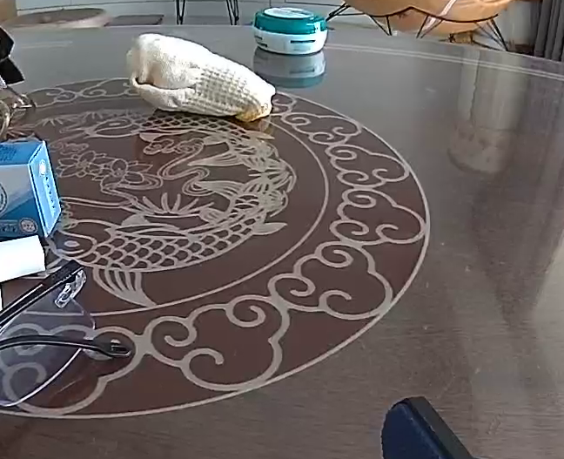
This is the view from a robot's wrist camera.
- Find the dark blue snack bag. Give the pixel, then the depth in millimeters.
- Can't see any dark blue snack bag.
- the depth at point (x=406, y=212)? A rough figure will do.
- 280 mm.
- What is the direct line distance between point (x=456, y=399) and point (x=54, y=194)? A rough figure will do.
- 200 mm.
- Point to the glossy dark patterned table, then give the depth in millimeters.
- (x=493, y=300), 227 mm
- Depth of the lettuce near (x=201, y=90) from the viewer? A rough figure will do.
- Not in frame.
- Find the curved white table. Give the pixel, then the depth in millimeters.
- Not found.
